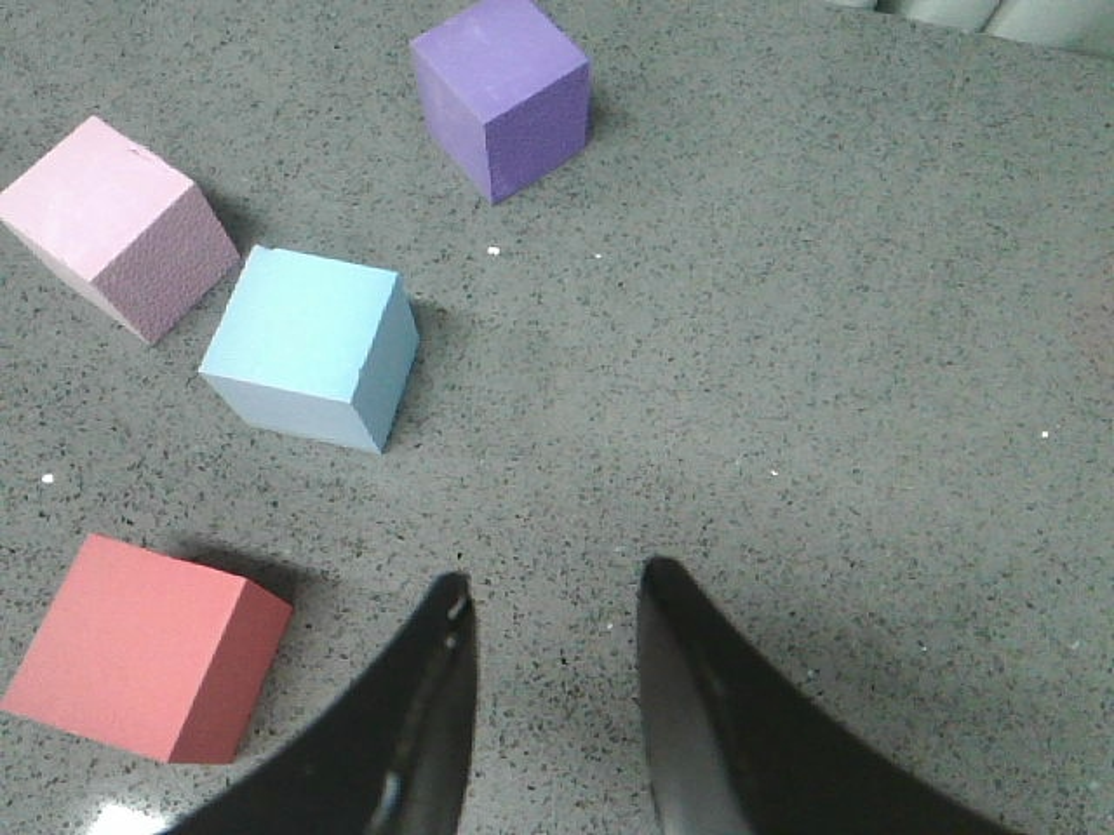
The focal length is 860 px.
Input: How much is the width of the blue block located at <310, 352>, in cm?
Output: 8.1 centimetres
